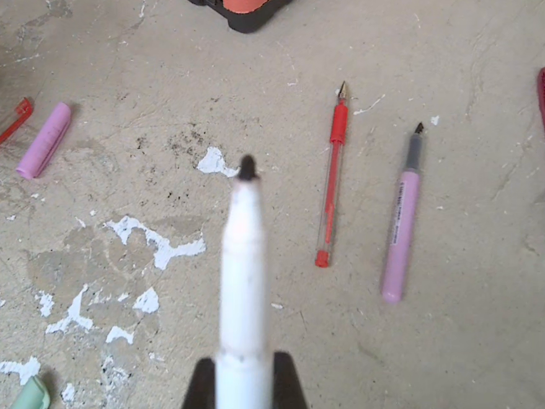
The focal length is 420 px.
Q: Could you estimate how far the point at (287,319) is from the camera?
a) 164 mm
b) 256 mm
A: b) 256 mm
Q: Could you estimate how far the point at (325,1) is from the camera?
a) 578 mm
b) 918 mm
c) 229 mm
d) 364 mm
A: d) 364 mm
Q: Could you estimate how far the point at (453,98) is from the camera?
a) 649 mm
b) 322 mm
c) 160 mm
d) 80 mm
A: b) 322 mm
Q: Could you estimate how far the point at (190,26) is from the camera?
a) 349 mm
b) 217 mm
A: a) 349 mm
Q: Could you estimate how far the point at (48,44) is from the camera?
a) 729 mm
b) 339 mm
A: b) 339 mm
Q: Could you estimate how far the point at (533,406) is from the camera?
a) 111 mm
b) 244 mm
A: b) 244 mm
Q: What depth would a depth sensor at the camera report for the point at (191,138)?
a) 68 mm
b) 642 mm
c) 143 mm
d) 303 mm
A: d) 303 mm
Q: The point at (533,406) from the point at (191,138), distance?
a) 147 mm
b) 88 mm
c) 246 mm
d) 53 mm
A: c) 246 mm
